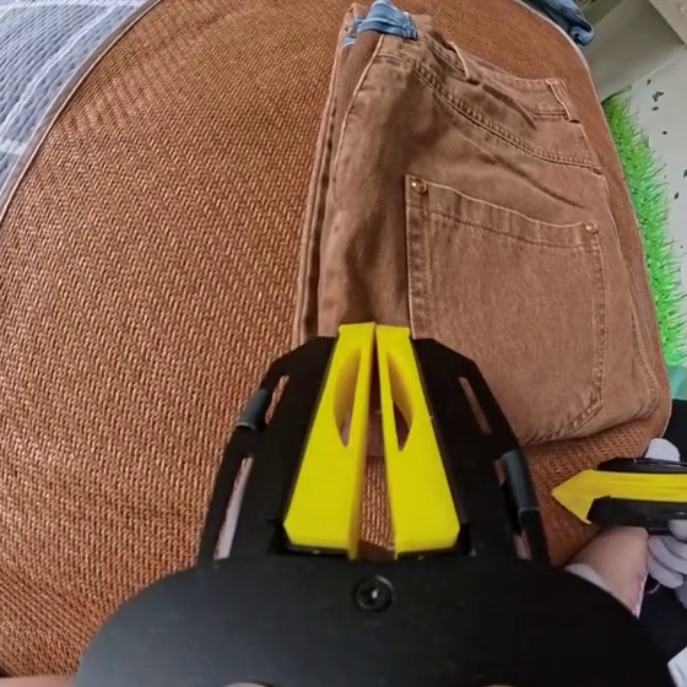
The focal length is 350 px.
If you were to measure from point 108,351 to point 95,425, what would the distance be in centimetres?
8.7

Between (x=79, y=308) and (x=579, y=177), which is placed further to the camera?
(x=579, y=177)

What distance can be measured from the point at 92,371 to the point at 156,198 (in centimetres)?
23.2

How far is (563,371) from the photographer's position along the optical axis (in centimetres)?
44.9

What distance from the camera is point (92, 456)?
330 mm

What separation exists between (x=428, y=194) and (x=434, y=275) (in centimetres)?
12.0

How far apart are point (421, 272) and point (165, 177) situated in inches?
14.57

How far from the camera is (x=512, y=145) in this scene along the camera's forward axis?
0.507m

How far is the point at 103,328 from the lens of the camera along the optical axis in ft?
1.175

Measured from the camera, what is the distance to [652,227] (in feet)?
6.722

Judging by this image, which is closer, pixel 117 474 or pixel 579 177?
pixel 117 474

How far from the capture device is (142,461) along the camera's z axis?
13.69 inches

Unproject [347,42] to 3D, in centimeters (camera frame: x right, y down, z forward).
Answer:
(-0.6, -52.1, 46.4)

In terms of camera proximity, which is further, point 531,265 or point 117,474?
point 531,265

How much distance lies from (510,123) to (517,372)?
464 millimetres

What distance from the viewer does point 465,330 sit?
42.3cm

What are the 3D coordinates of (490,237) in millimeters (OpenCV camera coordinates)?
(213, -155, 460)

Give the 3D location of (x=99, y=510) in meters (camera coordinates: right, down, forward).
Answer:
(-0.284, 0.193, 0.319)

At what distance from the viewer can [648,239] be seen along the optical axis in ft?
6.772

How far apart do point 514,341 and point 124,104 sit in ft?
2.241

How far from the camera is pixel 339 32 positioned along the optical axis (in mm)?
550
